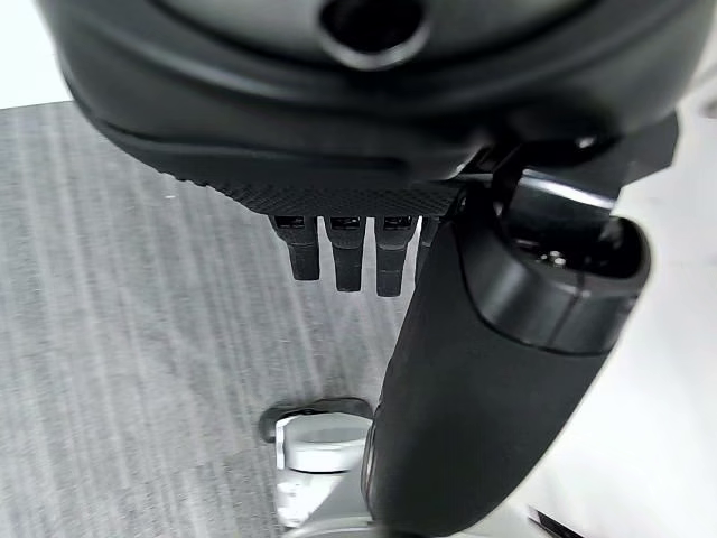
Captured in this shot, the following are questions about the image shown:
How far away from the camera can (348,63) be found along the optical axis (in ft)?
0.146

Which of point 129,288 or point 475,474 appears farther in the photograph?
point 129,288

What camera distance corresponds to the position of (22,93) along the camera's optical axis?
522 millimetres

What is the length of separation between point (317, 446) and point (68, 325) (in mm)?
467

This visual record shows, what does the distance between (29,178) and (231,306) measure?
0.350 metres

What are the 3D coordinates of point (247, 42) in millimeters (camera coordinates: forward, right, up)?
(42, -16, 30)

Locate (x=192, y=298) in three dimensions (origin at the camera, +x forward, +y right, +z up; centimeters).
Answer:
(54.3, -29.4, -2.7)

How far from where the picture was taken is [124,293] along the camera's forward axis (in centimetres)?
51.8

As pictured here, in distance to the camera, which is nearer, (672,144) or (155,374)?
(672,144)

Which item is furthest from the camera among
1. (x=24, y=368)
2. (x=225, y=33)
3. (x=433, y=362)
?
(x=24, y=368)

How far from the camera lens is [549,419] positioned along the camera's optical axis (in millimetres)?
62

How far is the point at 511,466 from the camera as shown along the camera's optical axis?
0.069 m

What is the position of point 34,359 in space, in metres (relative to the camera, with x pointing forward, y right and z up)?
(0.481, -0.489, -0.110)

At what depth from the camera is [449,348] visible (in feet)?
0.200

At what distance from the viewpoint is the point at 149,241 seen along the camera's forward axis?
54.0cm

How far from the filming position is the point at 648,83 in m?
0.046

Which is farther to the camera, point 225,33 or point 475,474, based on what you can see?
point 475,474

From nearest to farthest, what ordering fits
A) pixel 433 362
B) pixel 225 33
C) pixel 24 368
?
pixel 225 33 → pixel 433 362 → pixel 24 368

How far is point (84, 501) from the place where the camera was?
0.475 metres

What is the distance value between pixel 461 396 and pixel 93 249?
0.639 meters

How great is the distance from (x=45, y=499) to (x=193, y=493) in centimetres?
19.4

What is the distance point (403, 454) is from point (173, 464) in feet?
1.904

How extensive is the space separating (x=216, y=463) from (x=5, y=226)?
468 millimetres
